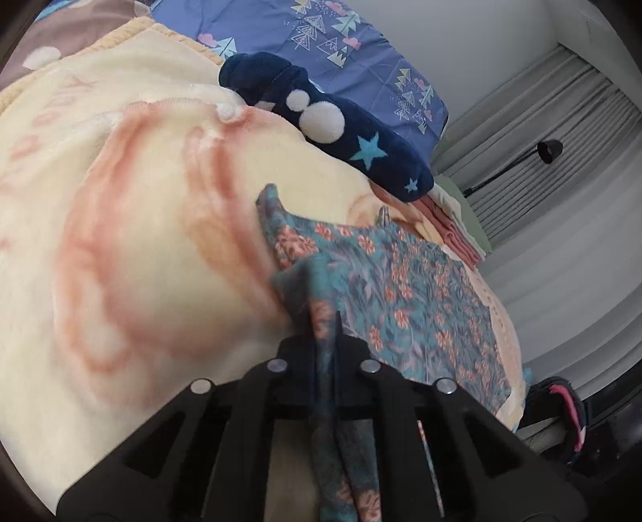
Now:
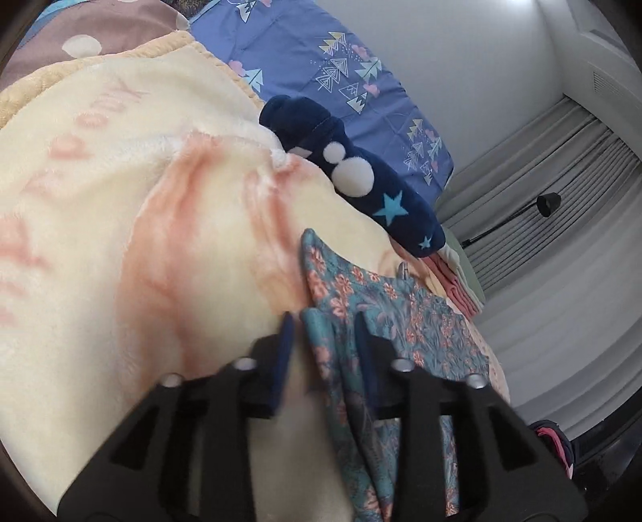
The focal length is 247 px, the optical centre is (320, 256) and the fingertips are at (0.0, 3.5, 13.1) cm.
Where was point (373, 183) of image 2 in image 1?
[344, 126]
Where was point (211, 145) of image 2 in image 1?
[148, 110]
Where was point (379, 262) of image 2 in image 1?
[351, 204]
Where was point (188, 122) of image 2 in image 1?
[135, 96]
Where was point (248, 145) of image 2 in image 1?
[189, 103]
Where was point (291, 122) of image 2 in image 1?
[249, 77]
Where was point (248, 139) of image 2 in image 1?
[192, 98]
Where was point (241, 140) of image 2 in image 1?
[181, 100]
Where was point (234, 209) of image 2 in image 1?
[170, 164]
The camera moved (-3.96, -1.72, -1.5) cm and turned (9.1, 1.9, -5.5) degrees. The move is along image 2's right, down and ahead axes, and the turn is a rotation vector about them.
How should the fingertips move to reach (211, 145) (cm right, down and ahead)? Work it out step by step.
Same point in image 1: (148, 110)
Lens distortion: too large to triangulate
Depth by eye ≈ 14.6 cm
Right of the camera ≈ -7.6 cm
Down from the camera ≈ -7.7 cm
Offset = (right, down, depth) − fingertips = (-7.6, -7.7, 14.6) − (0.0, 3.5, 13.1) = (-7.6, -11.2, 1.5) cm
Between the fingers? no
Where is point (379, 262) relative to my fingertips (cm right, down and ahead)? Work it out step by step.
Same point in image 1: (351, 204)
Lens distortion: small
Without the rotation = (351, 204) rotated by (-9.1, -1.9, 5.5) degrees = (345, 247)
Shift in x = 345 − 379 = -34 px
Pixels from centre = 345 − 320 = 25 px
Depth = (focal length × move right − pixels from centre × move ahead) / shift = (247 × (-3.96) − 25 × (-1.5)) / (-34) = (-978.12 − (-37.5)) / (-34) = -940.62 / (-34) = 27.7 cm
Right of the camera = (x − centre x) × depth / focal length = (379 − 320) × 27.7 / 247 = 6.6 cm
Down from the camera = (y − centre y) × depth / focal length = (262 − 256) × 27.7 / 247 = 0.7 cm
Offset = (right, down, depth) − fingertips = (6.6, 0.7, 27.7) − (0.0, 3.5, 13.1) = (6.6, -2.8, 14.6) cm
Between the fingers? no
